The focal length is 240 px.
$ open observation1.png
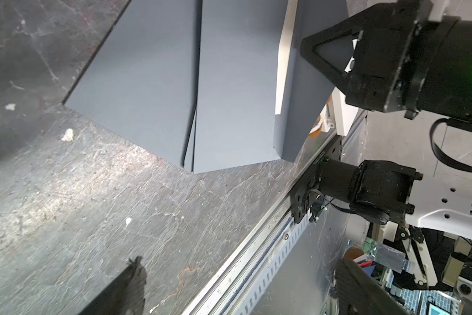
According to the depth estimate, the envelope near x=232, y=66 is twenty-two centimetres from the camera.
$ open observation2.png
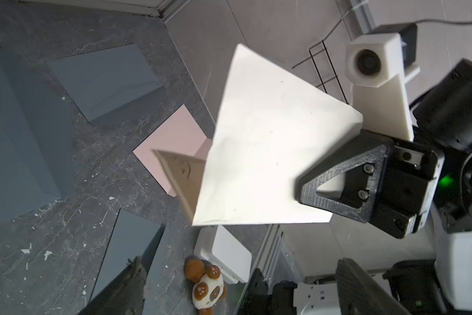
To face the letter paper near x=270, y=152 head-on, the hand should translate two centimetres to the right and two centimetres up.
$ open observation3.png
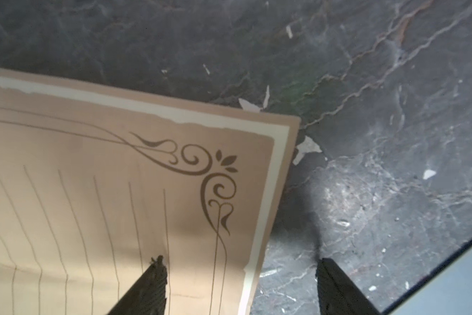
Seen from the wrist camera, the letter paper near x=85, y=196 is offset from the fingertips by six centimetres to the left.
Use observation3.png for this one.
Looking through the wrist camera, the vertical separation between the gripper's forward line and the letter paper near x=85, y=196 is three centimetres up.
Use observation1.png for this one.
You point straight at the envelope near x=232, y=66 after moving one centimetre to the left and five centimetres up.
